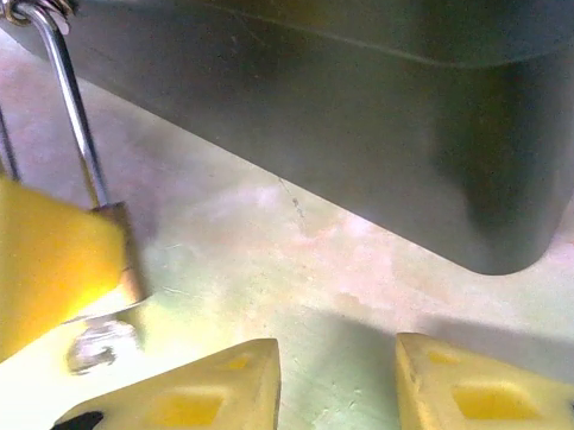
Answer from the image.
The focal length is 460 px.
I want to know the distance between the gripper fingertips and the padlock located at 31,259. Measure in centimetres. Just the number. 6.1
